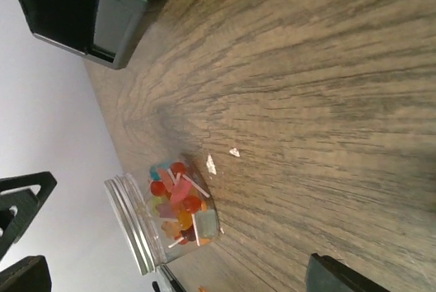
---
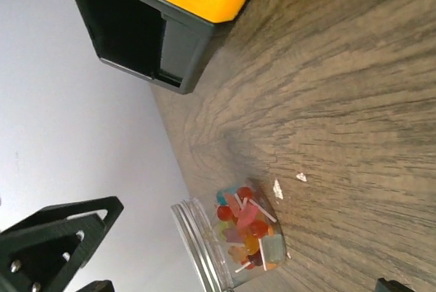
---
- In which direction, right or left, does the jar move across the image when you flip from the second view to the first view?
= left
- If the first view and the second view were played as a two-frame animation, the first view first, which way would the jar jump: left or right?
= right
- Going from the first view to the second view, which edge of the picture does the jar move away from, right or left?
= left
